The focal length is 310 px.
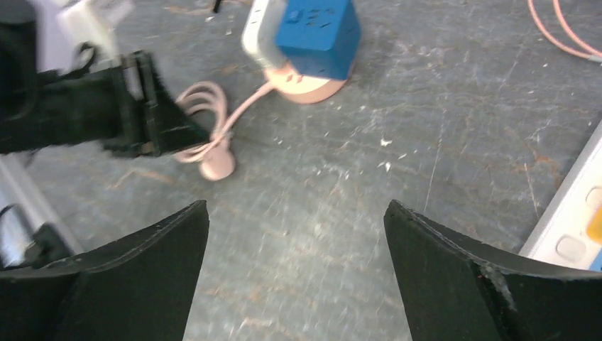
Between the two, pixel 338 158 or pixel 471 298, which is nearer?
pixel 471 298

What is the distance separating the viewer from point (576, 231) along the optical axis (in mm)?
221

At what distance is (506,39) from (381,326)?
0.971 feet

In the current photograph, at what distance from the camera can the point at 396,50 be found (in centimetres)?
32.9

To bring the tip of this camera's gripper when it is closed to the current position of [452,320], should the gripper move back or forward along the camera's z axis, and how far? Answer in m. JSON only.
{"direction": "back", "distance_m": 0.066}

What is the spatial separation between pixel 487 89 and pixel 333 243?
210 mm

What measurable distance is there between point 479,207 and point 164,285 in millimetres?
268

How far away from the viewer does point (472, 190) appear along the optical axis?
277mm

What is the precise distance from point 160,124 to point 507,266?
305 mm

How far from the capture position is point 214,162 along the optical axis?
37.2 centimetres

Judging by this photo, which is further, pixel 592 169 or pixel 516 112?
pixel 516 112

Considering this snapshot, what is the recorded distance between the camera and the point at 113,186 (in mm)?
446

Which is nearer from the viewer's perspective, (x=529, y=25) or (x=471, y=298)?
(x=471, y=298)

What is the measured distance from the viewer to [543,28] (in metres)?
0.278

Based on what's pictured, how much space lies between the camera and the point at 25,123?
228 mm

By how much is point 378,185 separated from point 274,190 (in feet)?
0.380

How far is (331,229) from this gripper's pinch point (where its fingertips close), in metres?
0.176

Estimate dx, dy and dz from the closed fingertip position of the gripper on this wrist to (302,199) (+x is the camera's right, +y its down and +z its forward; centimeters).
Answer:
(0.4, 1.3, 18.6)

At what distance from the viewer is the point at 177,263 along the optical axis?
110 millimetres

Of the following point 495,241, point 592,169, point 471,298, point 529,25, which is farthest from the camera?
point 529,25

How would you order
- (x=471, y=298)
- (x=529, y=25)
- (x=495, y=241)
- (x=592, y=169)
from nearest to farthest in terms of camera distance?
(x=471, y=298) < (x=592, y=169) < (x=495, y=241) < (x=529, y=25)

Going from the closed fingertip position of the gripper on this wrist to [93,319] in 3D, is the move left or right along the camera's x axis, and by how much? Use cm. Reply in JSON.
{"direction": "left", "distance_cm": 4.3}

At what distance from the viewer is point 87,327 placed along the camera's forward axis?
0.214 ft

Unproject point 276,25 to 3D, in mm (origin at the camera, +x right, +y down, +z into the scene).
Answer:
(-22, -141, 295)

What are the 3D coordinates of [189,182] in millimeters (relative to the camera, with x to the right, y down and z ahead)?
(-142, 15, 396)

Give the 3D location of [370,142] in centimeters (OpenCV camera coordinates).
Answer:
(7.4, -3.0, 31.9)

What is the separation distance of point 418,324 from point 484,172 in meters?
0.217
